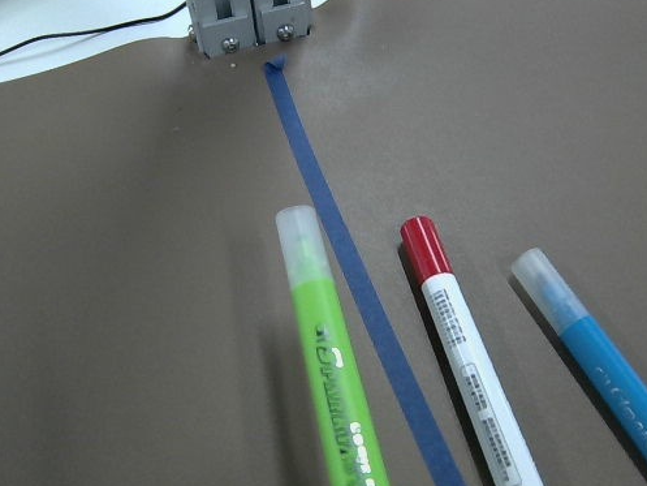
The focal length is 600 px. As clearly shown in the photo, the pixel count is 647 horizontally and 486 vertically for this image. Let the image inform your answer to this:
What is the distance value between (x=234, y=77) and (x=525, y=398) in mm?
230

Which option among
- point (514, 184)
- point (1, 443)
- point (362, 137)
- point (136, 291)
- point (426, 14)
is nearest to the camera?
point (1, 443)

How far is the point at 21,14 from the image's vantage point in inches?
22.47

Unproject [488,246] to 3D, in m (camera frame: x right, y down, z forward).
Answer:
(0.075, 0.002, 0.273)

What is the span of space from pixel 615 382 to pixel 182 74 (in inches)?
10.68

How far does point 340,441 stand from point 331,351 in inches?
1.14

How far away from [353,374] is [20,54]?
1.623 ft

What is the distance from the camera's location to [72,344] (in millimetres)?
254

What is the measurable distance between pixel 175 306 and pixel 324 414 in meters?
0.105

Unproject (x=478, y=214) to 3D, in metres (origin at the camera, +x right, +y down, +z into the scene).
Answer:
(0.073, -0.014, 0.283)

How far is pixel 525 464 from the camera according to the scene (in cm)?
20.6

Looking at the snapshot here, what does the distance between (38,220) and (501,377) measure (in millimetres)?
226

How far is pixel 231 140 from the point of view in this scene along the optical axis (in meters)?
0.318

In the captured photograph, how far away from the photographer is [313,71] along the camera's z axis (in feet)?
1.130

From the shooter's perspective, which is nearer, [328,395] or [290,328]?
[328,395]

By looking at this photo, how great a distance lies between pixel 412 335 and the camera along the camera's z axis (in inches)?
9.83

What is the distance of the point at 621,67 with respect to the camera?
0.338 meters

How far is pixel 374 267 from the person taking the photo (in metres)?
0.269

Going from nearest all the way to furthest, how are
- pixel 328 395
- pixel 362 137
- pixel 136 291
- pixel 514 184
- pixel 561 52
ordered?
pixel 328 395 → pixel 136 291 → pixel 514 184 → pixel 362 137 → pixel 561 52

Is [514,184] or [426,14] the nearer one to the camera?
[514,184]

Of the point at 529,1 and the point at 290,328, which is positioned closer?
the point at 290,328

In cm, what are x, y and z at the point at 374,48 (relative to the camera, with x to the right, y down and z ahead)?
(3.0, -11.5, 35.4)

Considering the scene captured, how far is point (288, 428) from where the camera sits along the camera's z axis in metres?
0.230
